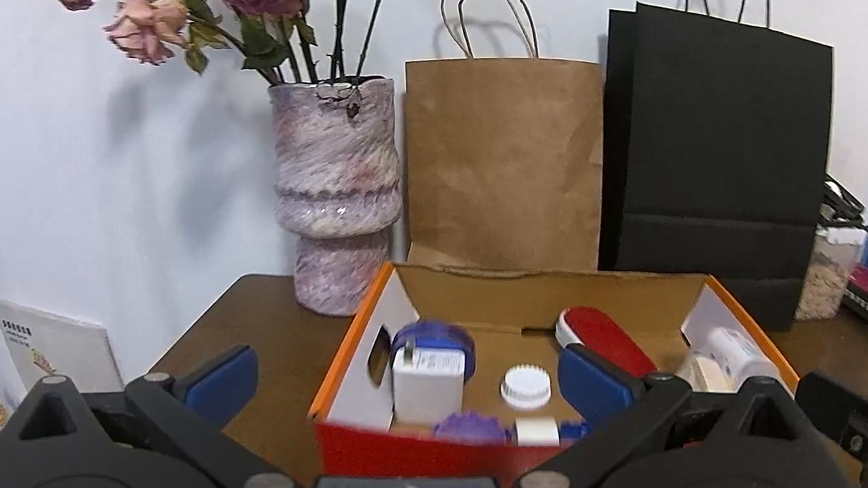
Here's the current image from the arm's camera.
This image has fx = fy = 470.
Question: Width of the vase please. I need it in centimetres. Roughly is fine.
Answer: Roughly 13 cm

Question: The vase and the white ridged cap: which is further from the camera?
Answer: The vase

